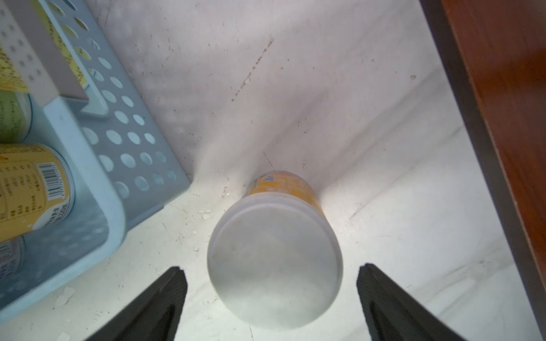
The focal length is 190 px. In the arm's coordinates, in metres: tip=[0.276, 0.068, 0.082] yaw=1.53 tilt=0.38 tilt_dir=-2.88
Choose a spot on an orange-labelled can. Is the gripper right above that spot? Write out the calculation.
Orange-labelled can: at (274, 265)
Going straight down, the gripper lands at: (270, 275)
Offset right in the image ≈ 0.003 m
Offset up in the image ≈ 0.007 m
Image right, in the arm's axes = (cos(yaw), sin(yaw)) = (cos(1.53), sin(1.53)) = (0.041, 0.999)
Image up, in the arm's axes = (-sin(yaw), cos(yaw)) = (-0.999, 0.041)
Move = offset right * image right + offset up * image up = 0.003 * (0.041, 0.999) + 0.007 * (-0.999, 0.041) = (-0.007, 0.003) m
Target = tip + move = (0.276, 0.068) + (-0.007, 0.003) = (0.269, 0.071) m
Length of the move = sqrt((-0.007)^2 + 0.003^2) = 0.008 m
Lined up (within 0.02 m)? 0.008 < 0.02, so yes
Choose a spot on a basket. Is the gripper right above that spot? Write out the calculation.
Basket: at (97, 183)
Going straight down, the gripper lands at: (270, 275)
Offset right in the image ≈ -0.074 m
Offset up in the image ≈ 0.045 m
Image right, in the arm's axes = (cos(yaw), sin(yaw)) = (cos(1.53), sin(1.53)) = (0.041, 0.999)
Image up, in the arm's axes = (-sin(yaw), cos(yaw)) = (-0.999, 0.041)
Move = offset right * image right + offset up * image up = -0.074 * (0.041, 0.999) + 0.045 * (-0.999, 0.041) = (-0.048, -0.072) m
Target = tip + move = (0.276, 0.068) + (-0.048, -0.072) = (0.228, -0.004) m
Length of the move = sqrt((-0.048)^2 + (-0.072)^2) = 0.087 m
Lined up (within 0.02 m)? 0.087 >= 0.02, so no
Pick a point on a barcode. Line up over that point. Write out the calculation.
Barcode: at (50, 180)
Going straight down, the gripper lands at: (270, 275)
Offset right in the image ≈ -0.196 m
Offset up in the image ≈ 0.032 m
Image right, in the arm's axes = (cos(yaw), sin(yaw)) = (cos(1.53), sin(1.53)) = (0.041, 0.999)
Image up, in the arm's axes = (-sin(yaw), cos(yaw)) = (-0.999, 0.041)
Move = offset right * image right + offset up * image up = -0.196 * (0.041, 0.999) + 0.032 * (-0.999, 0.041) = (-0.040, -0.194) m
Target = tip + move = (0.276, 0.068) + (-0.040, -0.194) = (0.236, -0.126) m
Length of the move = sqrt((-0.040)^2 + (-0.194)^2) = 0.198 m
Lined up before moving (within 0.02 m)? 0.198 >= 0.02, so no
